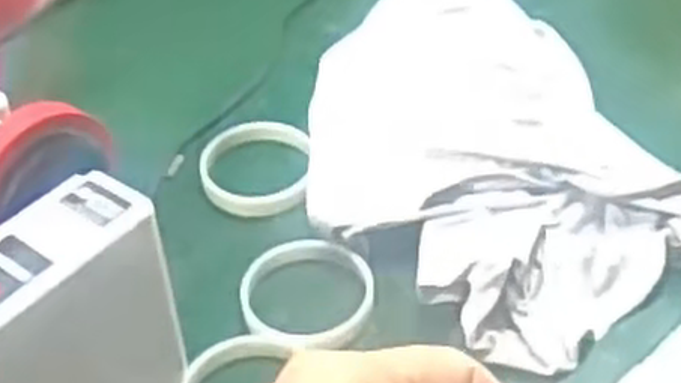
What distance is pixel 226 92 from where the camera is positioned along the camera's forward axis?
2.973 feet

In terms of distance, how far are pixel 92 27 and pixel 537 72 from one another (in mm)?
378

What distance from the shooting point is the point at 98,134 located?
2.140 ft

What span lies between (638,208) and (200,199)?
0.299 metres

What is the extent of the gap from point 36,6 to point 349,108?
335 mm

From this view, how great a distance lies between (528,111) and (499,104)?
0.021m

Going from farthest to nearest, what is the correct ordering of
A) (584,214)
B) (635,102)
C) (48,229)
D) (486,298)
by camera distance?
(635,102) > (584,214) > (486,298) > (48,229)

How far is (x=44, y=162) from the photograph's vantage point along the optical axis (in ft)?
2.047

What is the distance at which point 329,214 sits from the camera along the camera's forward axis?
760 mm

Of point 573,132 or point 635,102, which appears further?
point 635,102

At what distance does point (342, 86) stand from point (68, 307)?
1.093 ft

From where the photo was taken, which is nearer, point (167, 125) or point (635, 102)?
point (167, 125)

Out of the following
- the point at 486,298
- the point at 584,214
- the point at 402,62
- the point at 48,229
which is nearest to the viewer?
the point at 48,229

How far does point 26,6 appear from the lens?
98.6 centimetres

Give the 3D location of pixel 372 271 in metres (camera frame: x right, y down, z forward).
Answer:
(0.020, 0.051, 0.739)

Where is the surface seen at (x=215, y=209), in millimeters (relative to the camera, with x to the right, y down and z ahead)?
(-86, 12, 792)

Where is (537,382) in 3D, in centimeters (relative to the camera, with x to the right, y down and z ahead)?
(11.4, 11.0, 66.1)

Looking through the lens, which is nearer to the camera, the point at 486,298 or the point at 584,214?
the point at 486,298

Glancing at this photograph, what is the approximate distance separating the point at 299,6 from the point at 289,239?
292mm

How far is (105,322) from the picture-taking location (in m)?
0.596

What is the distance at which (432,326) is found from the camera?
2.312 feet

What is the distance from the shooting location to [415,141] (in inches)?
30.96

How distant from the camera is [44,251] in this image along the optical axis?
573 millimetres
